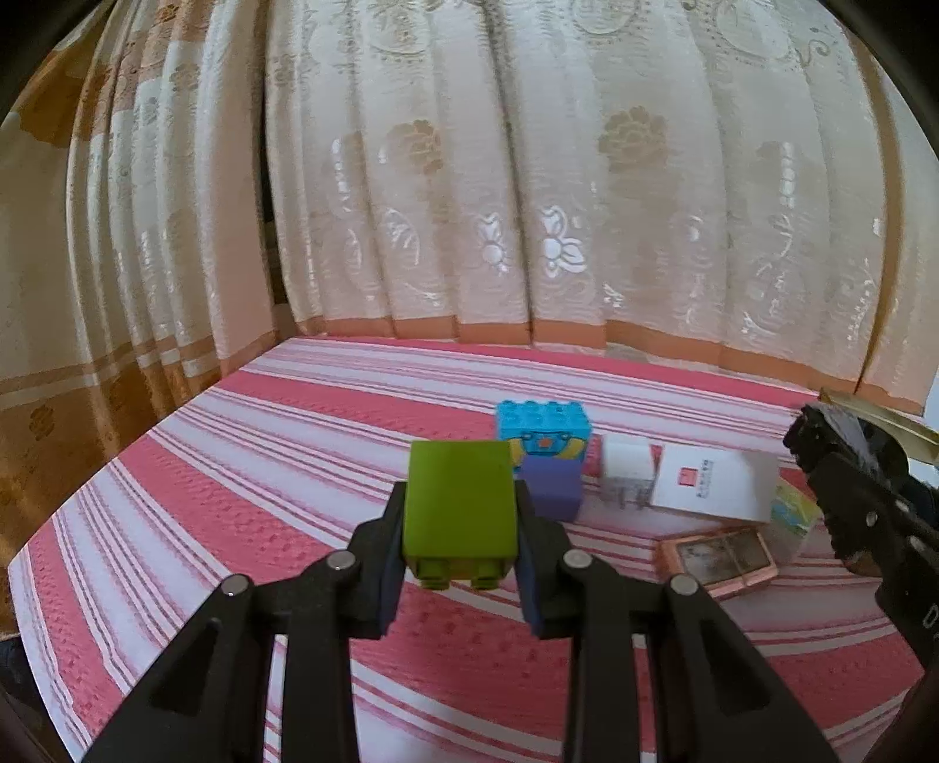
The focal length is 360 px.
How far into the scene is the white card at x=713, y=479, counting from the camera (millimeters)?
around 164 millimeters
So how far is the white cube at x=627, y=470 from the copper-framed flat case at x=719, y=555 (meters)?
around 0.084 meters
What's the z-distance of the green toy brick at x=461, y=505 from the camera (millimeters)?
around 96 millimeters
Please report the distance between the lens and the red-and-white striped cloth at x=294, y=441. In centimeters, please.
around 29.4 centimeters
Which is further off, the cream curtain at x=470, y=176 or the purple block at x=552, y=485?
the cream curtain
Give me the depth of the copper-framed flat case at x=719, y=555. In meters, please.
around 0.143 meters
